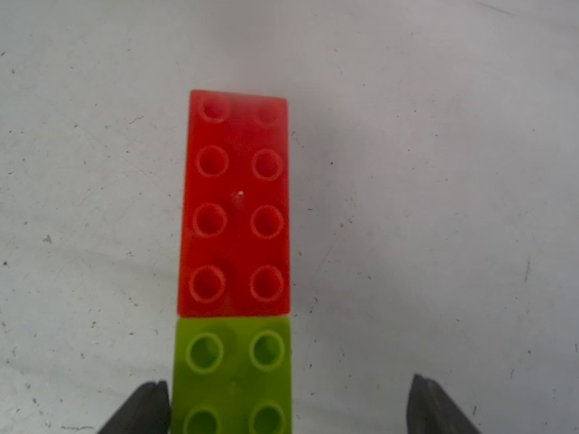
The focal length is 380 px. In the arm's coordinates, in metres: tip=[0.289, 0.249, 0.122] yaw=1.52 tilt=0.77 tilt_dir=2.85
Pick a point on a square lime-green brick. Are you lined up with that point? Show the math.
Square lime-green brick: at (232, 353)
Going straight down, the gripper lands at: (290, 402)
Offset right in the picture: about -0.016 m
Offset up in the picture: about 0.011 m
Picture right, in the arm's axes = (cos(yaw), sin(yaw)) = (cos(1.52), sin(1.52)) = (0.051, 0.999)
Picture up, in the arm's axes = (-sin(yaw), cos(yaw)) = (-0.999, 0.051)
Move = offset right * picture right + offset up * picture up = -0.016 * (0.051, 0.999) + 0.011 * (-0.999, 0.051) = (-0.012, -0.015) m
Target = tip + move = (0.289, 0.249) + (-0.012, -0.015) = (0.277, 0.234) m
Distance to move = sqrt((-0.012)^2 + (-0.015)^2) = 0.019 m
Lined up (within 0.02 m)? 0.019 < 0.02, so yes
